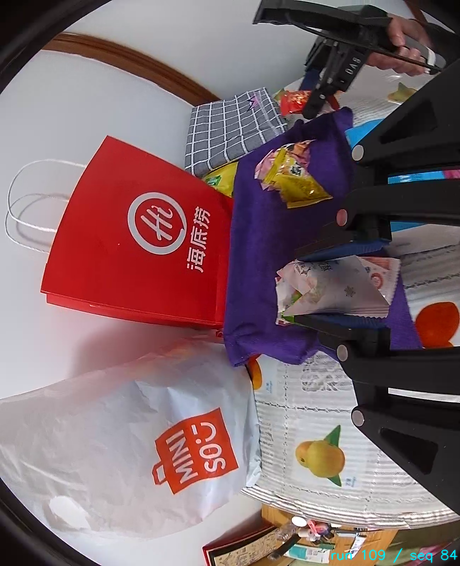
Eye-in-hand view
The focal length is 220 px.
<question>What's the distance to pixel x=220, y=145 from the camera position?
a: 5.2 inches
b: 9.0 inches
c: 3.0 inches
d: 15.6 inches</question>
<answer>d: 15.6 inches</answer>
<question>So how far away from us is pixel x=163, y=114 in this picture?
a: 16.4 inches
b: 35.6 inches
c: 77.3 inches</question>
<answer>a: 16.4 inches</answer>
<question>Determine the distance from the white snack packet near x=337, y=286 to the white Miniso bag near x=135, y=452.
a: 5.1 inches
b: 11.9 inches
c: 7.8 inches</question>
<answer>c: 7.8 inches</answer>
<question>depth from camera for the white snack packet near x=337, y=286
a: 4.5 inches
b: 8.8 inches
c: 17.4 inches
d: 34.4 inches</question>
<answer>a: 4.5 inches</answer>
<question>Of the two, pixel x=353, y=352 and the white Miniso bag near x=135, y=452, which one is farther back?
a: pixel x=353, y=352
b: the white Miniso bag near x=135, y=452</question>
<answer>b: the white Miniso bag near x=135, y=452</answer>
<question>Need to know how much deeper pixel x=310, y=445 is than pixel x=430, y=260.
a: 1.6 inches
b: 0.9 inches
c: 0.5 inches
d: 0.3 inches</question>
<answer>a: 1.6 inches</answer>
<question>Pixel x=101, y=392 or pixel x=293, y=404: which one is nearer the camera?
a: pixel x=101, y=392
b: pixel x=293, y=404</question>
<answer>a: pixel x=101, y=392</answer>
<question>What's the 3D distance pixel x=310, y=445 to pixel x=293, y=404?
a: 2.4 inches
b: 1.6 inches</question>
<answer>a: 2.4 inches</answer>
